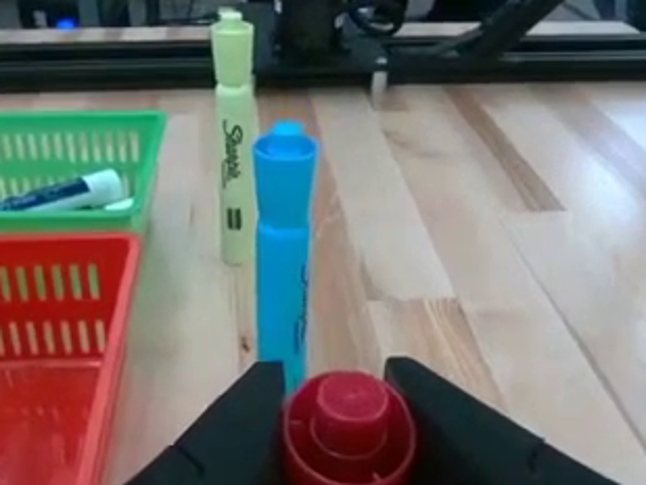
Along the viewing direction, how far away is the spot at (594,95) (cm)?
57.2 cm
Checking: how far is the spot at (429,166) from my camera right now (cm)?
45.3 cm
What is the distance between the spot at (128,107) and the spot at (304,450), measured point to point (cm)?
48.4 cm
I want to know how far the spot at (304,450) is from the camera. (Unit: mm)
85 mm
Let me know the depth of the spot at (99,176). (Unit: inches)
13.7 in
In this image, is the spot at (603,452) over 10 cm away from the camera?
Yes
